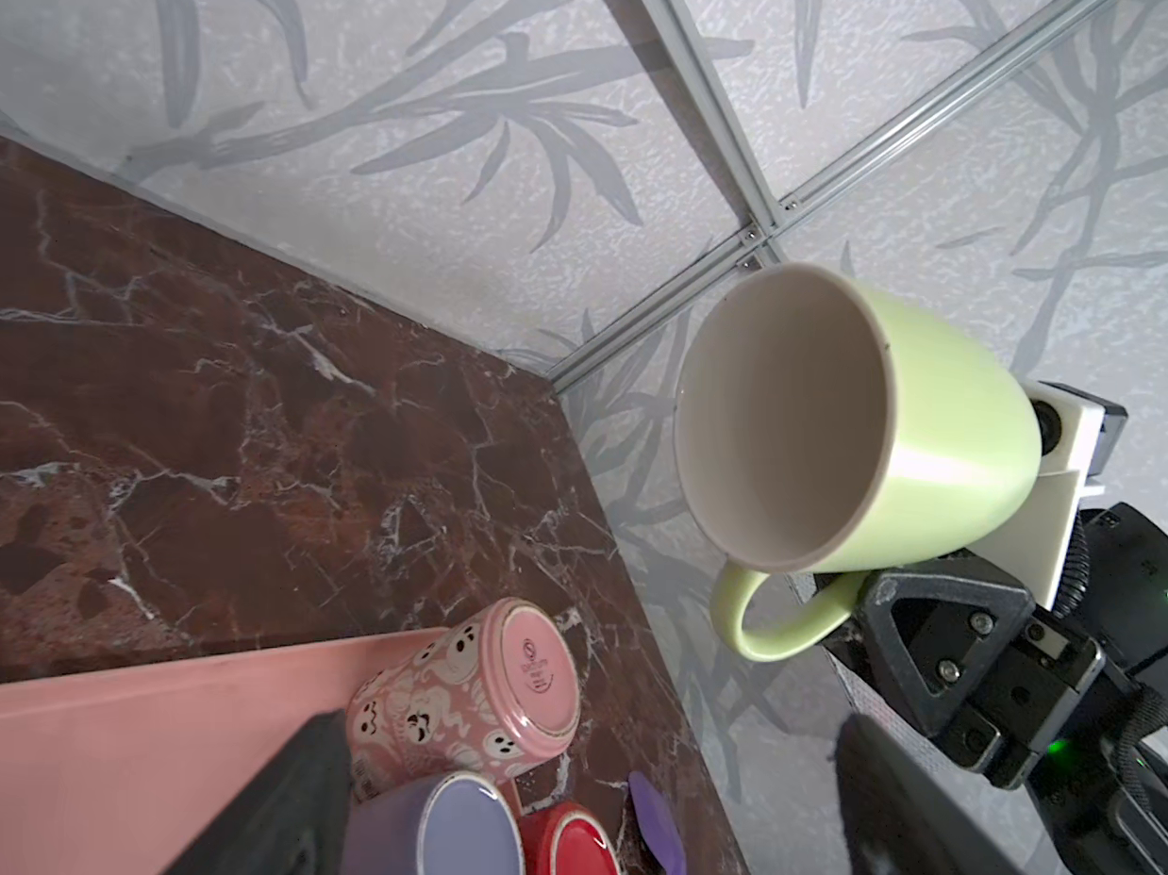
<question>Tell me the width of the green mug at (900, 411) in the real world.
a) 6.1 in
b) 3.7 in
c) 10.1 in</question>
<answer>b</answer>
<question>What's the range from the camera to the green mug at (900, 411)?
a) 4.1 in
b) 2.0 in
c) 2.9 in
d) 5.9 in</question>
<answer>d</answer>
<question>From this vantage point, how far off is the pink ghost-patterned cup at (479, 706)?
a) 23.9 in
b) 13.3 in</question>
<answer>b</answer>
